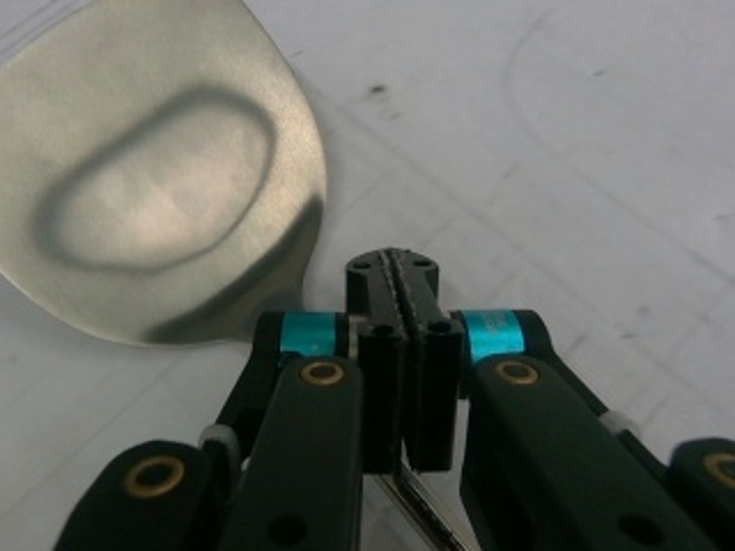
| the shiny blade at (134, 173) z distance from camera | 12.6 cm |
| nearest to cam (the point at (81, 444)|the point at (182, 102)) | The point at (81, 444) |
| the point at (400, 476) or the point at (81, 233) in front | The point at (400, 476) |
| the point at (403, 132) camera depth | 13.1 cm |
